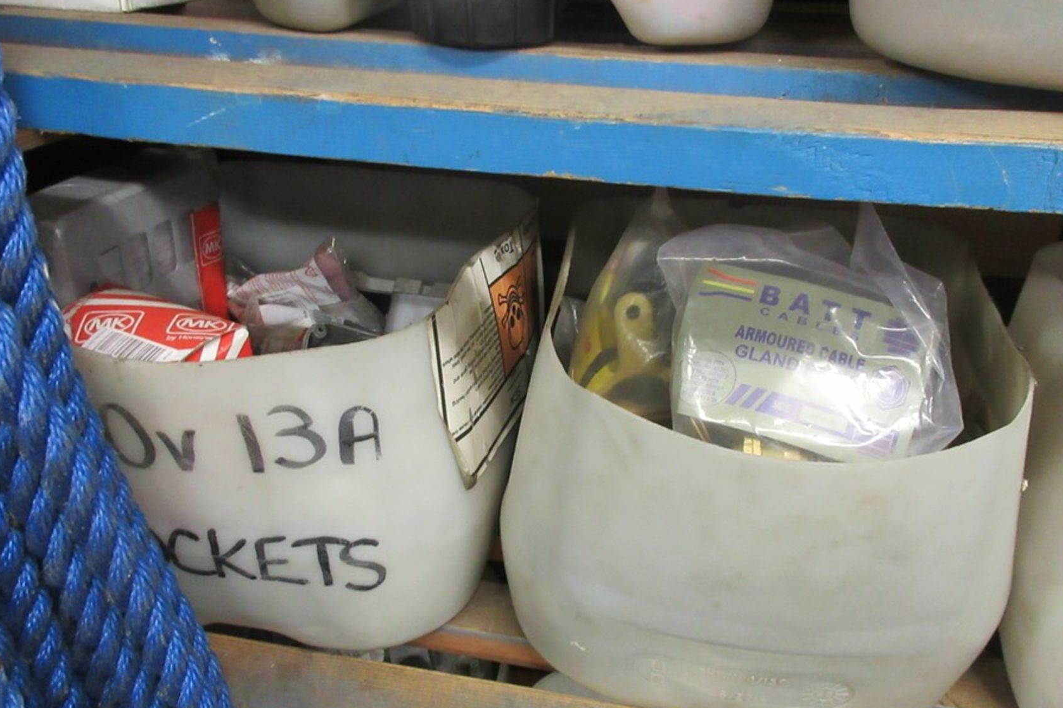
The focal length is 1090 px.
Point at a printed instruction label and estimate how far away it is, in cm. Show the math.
Position in the image: (488, 346)
Edges: (465, 484), (531, 217)
Size in the image = √((531 - 465)² + (484 - 217)²) = 275 px
True size ≈ 14.7 cm
Distance = focal length · true size / size in the image = 1090 · 14.7 / 275 = 58.3 cm
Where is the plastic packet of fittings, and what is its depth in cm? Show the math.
Position in the image: (809, 344)
Edges: (670, 292), (960, 399)
Size in the image = √((960 - 670)² + (399 - 292)²) = 309 px
True size ≈ 14.4 cm
Distance = focal length · true size / size in the image = 1090 · 14.4 / 309 = 50.8 cm
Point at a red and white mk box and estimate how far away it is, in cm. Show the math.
Position in the image: (152, 328)
Edges: (64, 316), (249, 345)
Size in the image = √((249 - 64)² + (345 - 316)²) = 187 px
True size ≈ 9.4 cm
Distance = focal length · true size / size in the image = 1090 · 9.4 / 187 = 54.8 cm
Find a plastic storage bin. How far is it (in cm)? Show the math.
Position in the image: (768, 539)
Edges: (509, 572), (1015, 510)
Size in the image = √((1015 - 509)² + (572 - 510)²) = 510 px
True size ≈ 23.9 cm
Distance = focal length · true size / size in the image = 1090 · 23.9 / 510 = 51.1 cm
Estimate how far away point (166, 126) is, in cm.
46.3
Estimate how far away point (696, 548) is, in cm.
49.8
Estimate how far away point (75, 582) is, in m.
0.448
